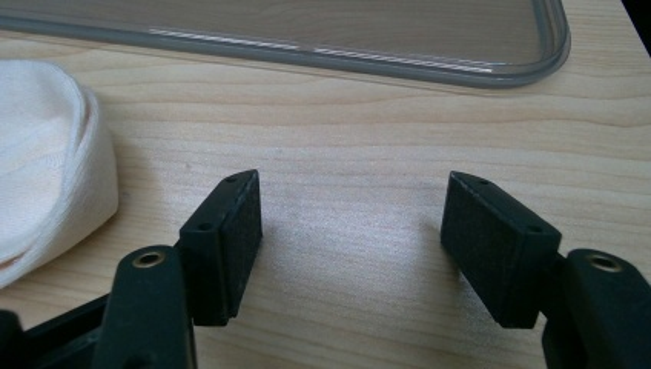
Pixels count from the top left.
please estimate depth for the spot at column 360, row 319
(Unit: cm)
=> 9.4
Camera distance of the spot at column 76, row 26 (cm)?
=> 15.4
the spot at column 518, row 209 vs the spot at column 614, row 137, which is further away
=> spot at column 614, row 137
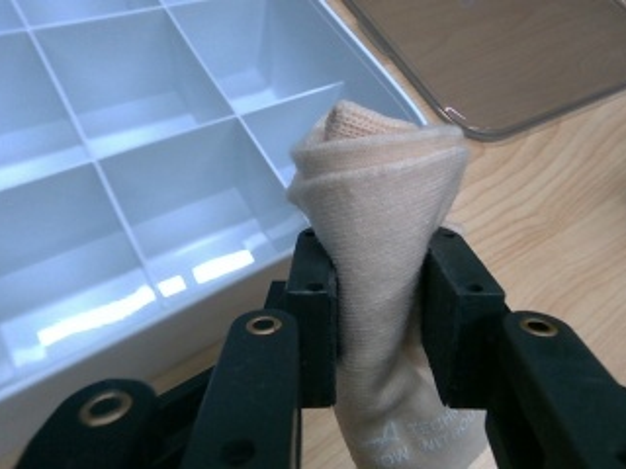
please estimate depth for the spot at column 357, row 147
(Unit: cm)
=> 7.8
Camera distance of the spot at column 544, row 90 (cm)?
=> 33.1
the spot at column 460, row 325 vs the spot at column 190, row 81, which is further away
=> spot at column 190, row 81
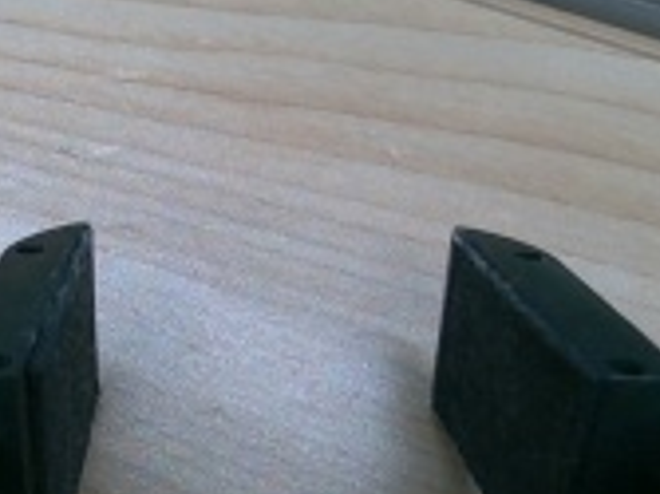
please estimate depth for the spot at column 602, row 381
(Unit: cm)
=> 6.9
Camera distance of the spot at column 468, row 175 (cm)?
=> 13.0
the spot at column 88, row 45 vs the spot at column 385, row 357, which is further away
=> spot at column 88, row 45
